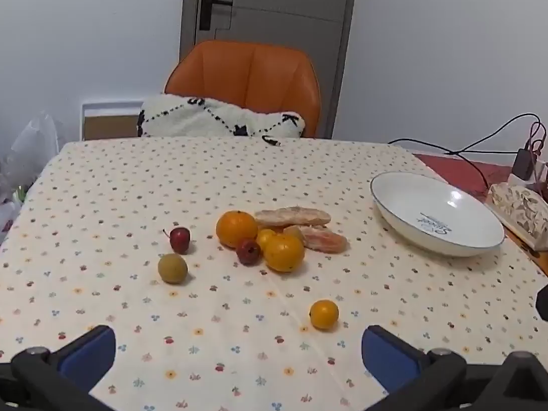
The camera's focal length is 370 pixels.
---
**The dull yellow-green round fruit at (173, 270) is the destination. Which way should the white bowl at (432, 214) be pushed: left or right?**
Left.

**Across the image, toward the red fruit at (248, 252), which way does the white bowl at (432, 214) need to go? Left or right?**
Left.

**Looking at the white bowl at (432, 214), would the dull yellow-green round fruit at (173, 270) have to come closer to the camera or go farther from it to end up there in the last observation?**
Farther.

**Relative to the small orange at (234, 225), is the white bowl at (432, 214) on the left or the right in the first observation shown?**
Right.

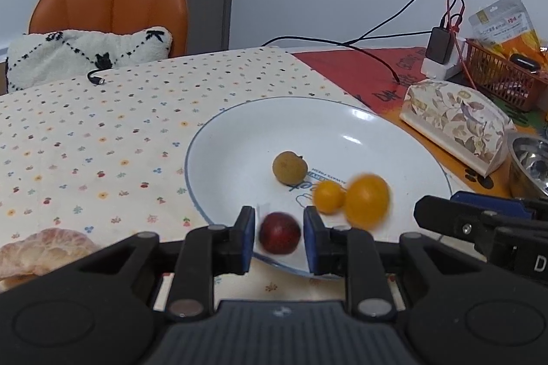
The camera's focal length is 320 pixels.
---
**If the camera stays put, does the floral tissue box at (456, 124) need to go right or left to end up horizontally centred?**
Left.

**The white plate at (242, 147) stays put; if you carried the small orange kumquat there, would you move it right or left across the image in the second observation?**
Left.

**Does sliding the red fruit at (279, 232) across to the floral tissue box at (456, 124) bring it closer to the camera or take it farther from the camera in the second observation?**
Farther.

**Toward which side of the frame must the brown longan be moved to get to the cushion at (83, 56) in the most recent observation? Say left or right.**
Left.

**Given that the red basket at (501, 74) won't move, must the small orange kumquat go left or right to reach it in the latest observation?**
Right.

